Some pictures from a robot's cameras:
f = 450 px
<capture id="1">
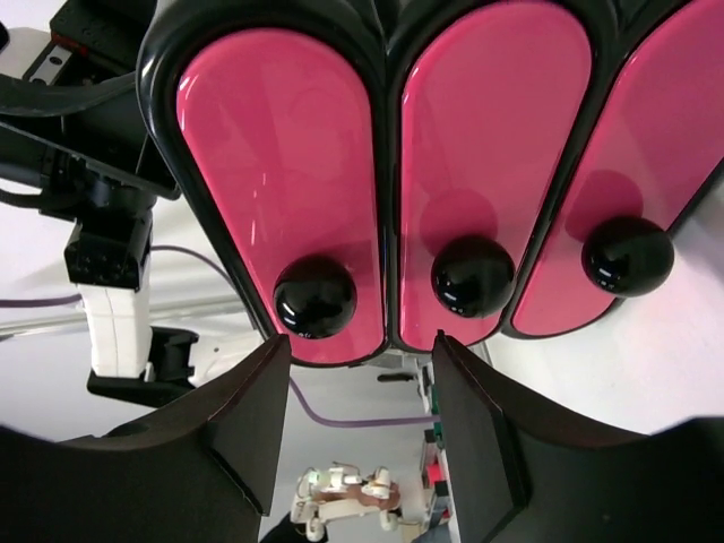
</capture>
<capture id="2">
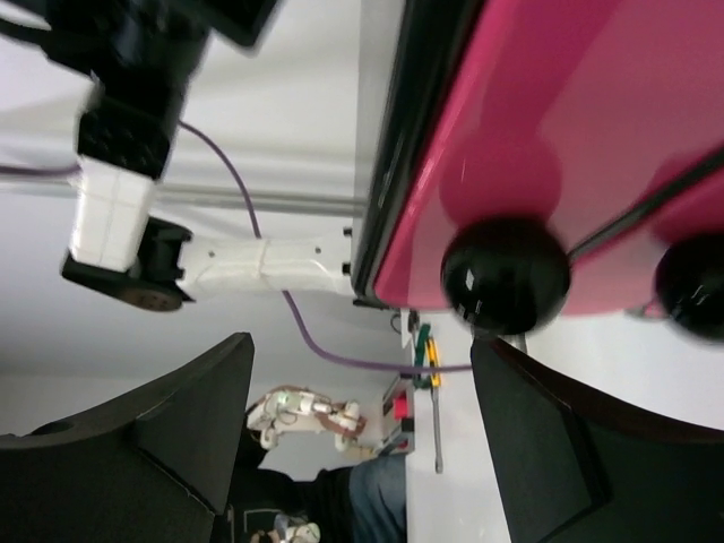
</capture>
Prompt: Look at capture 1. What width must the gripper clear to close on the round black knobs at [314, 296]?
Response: around 29 millimeters

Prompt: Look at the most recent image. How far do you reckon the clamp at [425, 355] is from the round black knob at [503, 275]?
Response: around 724 millimeters

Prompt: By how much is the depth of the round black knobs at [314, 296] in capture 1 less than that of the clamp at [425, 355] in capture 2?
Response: 648 millimeters

